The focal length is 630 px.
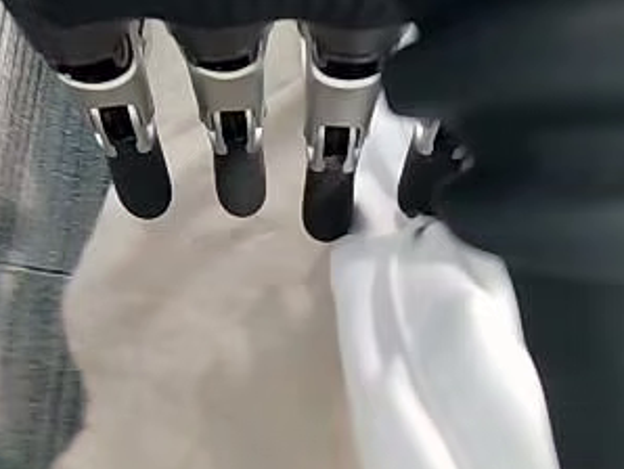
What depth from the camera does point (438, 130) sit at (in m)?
0.146

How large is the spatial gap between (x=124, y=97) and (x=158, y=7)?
47 millimetres

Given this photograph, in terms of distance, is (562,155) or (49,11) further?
(49,11)

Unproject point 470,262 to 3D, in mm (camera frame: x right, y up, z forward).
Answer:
(44, -8, 183)

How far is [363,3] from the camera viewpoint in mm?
84

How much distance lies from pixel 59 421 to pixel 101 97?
0.554 metres

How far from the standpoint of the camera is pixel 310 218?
172mm

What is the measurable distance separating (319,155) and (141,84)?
4.9 centimetres

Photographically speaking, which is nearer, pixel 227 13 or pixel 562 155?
pixel 562 155

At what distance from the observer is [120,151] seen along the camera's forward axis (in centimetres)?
14.6

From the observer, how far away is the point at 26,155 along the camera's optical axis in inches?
25.70

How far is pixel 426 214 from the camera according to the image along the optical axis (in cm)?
17.6

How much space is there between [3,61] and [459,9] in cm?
72.9

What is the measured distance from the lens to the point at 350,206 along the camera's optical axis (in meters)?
0.172

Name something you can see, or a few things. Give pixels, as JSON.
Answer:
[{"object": "white duvet", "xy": [438, 440]}]

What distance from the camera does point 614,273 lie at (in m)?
0.058

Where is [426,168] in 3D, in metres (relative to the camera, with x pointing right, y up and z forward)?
(0.027, 0.016, 0.157)

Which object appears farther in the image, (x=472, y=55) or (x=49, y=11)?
(x=49, y=11)
